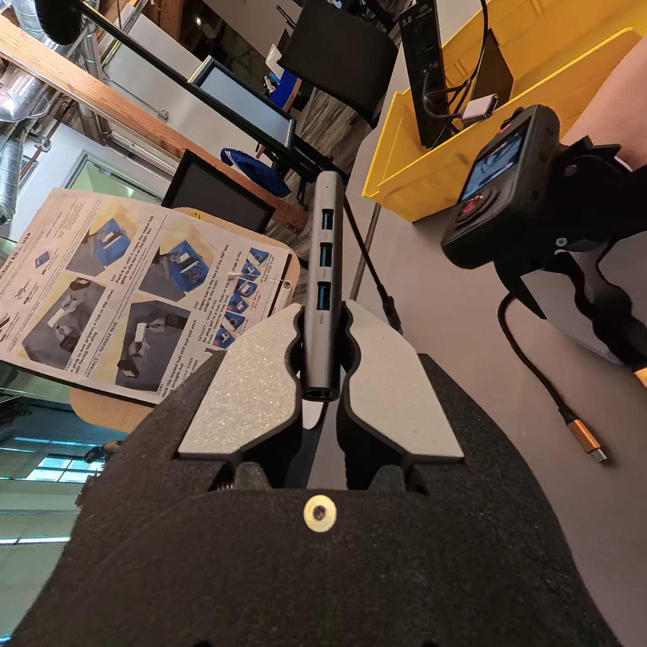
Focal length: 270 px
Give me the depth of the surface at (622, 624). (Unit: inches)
6.3 inches.

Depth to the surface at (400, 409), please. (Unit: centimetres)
7.4 centimetres.

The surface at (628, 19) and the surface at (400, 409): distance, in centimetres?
50.6 centimetres.

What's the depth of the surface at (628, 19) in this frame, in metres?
0.288 metres.

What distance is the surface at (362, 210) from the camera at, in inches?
24.7 inches.

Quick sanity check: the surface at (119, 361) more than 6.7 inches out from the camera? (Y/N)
Y.

